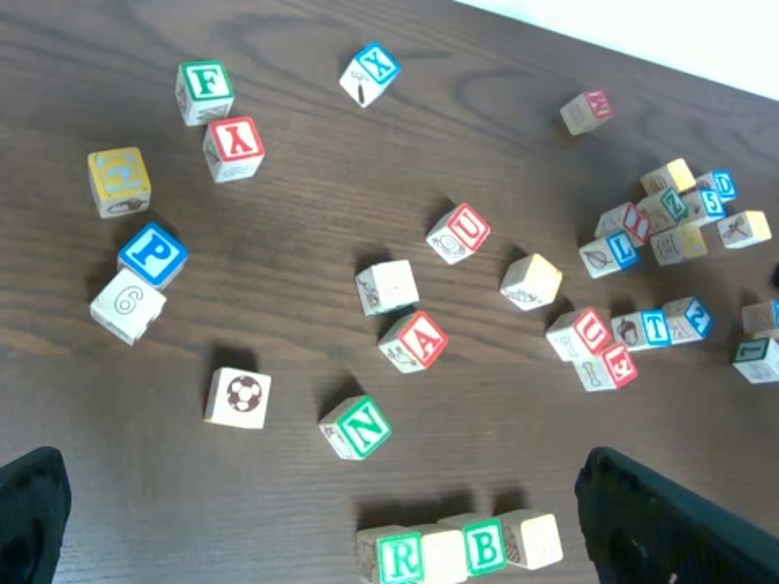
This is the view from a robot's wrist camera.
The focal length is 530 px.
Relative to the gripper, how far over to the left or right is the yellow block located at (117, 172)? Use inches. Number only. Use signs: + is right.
-4.7
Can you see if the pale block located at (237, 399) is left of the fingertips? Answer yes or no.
yes
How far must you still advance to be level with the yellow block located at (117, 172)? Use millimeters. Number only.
240
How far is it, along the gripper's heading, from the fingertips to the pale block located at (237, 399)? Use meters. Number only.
0.174
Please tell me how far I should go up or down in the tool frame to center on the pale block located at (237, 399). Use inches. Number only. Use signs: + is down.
4.6
